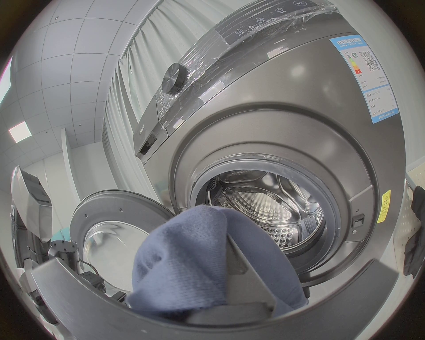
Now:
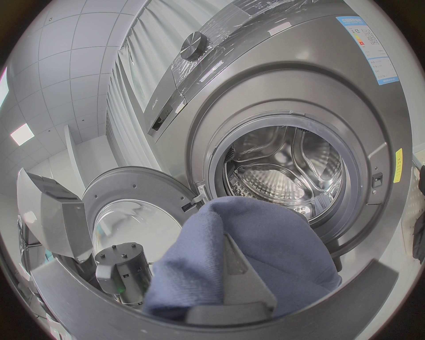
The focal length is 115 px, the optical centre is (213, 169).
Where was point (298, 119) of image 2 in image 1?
[272, 165]
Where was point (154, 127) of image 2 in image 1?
[141, 152]
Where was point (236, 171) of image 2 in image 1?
[225, 192]
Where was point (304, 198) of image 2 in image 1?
[291, 220]
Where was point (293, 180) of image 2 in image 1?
[280, 203]
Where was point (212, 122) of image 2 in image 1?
[192, 157]
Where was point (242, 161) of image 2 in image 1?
[230, 182]
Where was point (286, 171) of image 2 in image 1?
[273, 195]
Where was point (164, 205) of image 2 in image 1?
[149, 229]
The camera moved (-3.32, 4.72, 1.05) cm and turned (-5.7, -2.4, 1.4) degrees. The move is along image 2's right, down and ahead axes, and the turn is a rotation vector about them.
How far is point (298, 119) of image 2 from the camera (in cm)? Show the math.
In image 1: (272, 165)
Lens distortion: too large to triangulate
Depth ≈ 13.1 cm
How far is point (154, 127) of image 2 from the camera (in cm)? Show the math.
In image 1: (141, 152)
Lens distortion: too large to triangulate
Depth ≈ 32.5 cm
